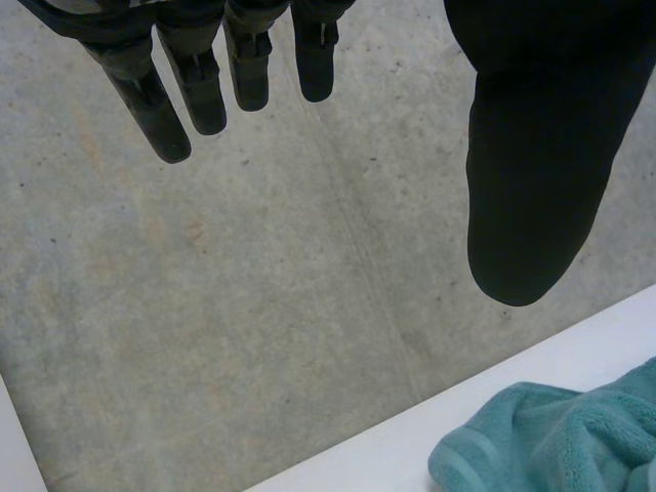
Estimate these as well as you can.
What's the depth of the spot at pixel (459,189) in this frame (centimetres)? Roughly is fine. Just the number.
73
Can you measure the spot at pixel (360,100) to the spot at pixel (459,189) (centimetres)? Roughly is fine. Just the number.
24
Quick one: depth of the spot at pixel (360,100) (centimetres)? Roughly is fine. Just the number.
70
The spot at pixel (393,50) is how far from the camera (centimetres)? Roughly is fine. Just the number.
72
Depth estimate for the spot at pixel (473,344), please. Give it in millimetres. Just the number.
724
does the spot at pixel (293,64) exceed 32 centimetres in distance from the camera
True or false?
true
